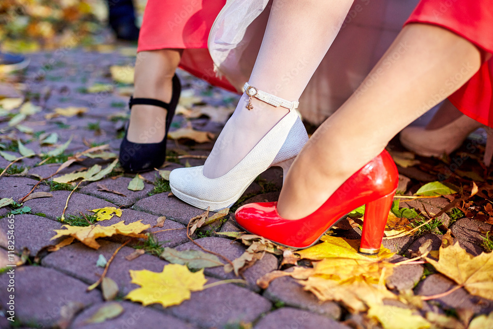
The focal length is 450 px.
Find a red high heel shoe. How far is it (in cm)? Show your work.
Position in the image: (334, 209)
Edges: (245, 229), (396, 189)
Size in pixels = √((396 − 245)² + (229 − 189)²) = 156 px
Real size ≈ 20.8 cm
Distance from the camera = focal length × real size ÷ size in pixels = 450 × 20.8 ÷ 156 = 60.0 cm
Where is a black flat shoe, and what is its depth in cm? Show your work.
Position in the image: (149, 150)
Edges: (133, 172), (176, 76)
Size in pixels = √((176 − 133)² + (172 − 76)²) = 105 px
Real size ≈ 19.2 cm
Distance from the camera = focal length × real size ÷ size in pixels = 450 × 19.2 ÷ 105 = 82.3 cm
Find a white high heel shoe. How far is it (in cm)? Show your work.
Position in the image: (248, 166)
Edges: (187, 202), (300, 120)
Size in pixels = √((300 − 187)² + (202 − 120)²) = 140 px
Real size ≈ 21.4 cm
Distance from the camera = focal length × real size ÷ size in pixels = 450 × 21.4 ÷ 140 = 68.8 cm
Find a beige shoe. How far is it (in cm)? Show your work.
Position in the image: (439, 137)
Edges: (402, 144), (483, 126)
Size in pixels = √((483 − 402)² + (144 − 126)²) = 83 px
Real size ≈ 17.1 cm
Distance from the camera = focal length × real size ÷ size in pixels = 450 × 17.1 ÷ 83 = 92.7 cm
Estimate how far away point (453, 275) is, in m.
0.560
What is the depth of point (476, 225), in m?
0.681
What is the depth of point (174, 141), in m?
1.011
